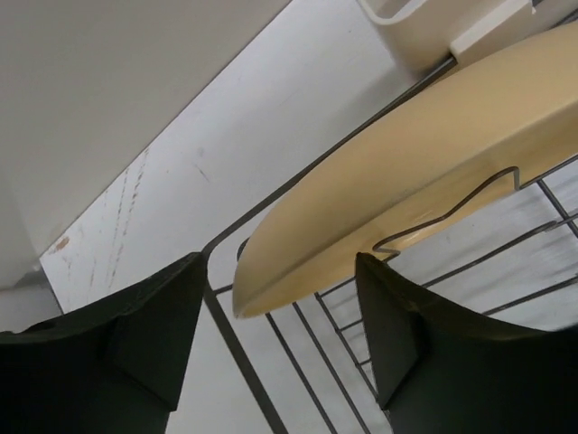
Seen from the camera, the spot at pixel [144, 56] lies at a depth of 10.5 in.
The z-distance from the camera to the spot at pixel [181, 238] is 14.5 in.
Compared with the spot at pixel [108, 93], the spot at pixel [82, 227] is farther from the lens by 5.9 in.
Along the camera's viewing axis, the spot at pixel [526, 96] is 2.9 in out.
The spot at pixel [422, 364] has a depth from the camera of 2.9 in.
